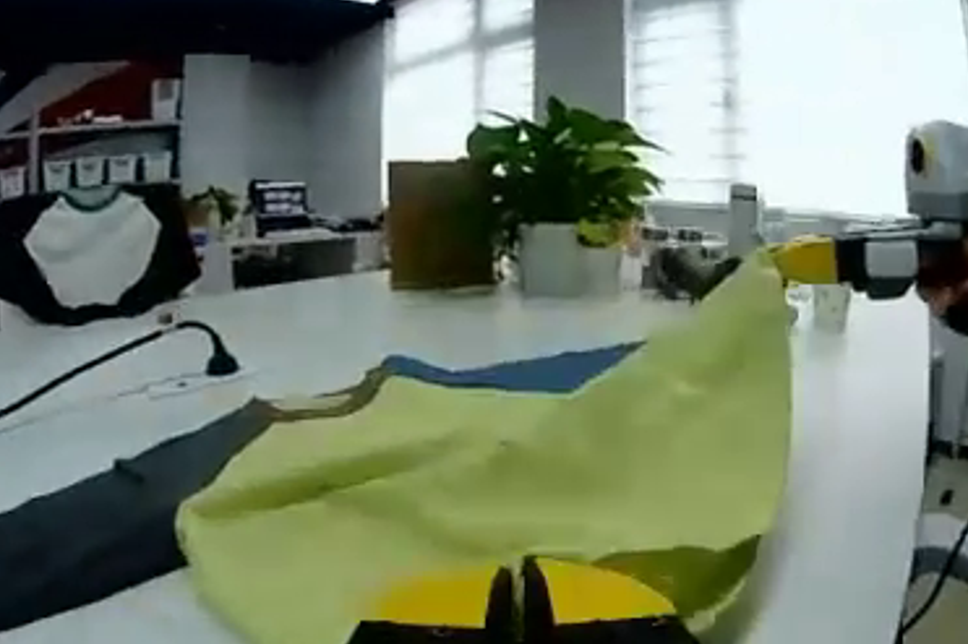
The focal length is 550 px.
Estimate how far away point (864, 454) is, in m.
0.338
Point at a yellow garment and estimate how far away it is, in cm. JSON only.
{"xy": [666, 423], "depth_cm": 28.0}
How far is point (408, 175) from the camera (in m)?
1.029
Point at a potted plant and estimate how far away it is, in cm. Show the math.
Position in the image: (567, 181)
Edge pixels: (490, 220), (650, 172)
Size in pixels = √((650 − 490)² + (220 − 172)²) = 167 px
Physical size ≈ 31.3 cm
Depth = focal length × physical size / size in pixels = 550 × 31.3 / 167 = 103.1 cm
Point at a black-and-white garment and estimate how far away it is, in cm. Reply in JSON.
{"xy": [79, 262], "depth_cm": 82.4}
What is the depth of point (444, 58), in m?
3.662
